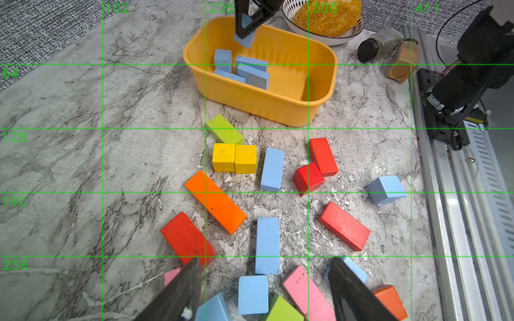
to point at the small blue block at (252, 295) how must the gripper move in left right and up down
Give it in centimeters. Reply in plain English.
1.0 cm left and 9.7 cm down in the tool frame.

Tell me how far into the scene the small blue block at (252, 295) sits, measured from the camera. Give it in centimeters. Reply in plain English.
It's 17.4 cm away.

